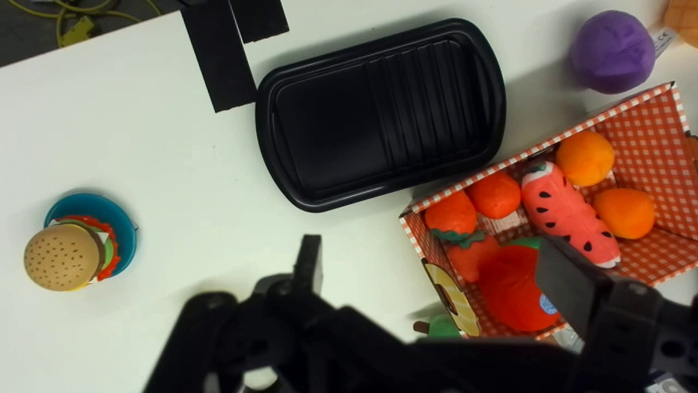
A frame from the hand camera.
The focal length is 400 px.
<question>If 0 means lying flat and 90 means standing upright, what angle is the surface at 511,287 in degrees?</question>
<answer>62°</answer>
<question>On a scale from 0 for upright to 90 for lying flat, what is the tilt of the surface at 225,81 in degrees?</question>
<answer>90°</answer>
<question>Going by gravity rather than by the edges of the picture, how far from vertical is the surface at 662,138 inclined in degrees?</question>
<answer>8°</answer>
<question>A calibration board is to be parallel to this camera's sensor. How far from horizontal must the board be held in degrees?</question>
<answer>14°</answer>
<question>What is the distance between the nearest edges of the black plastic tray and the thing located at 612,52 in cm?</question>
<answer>7.6 cm</answer>
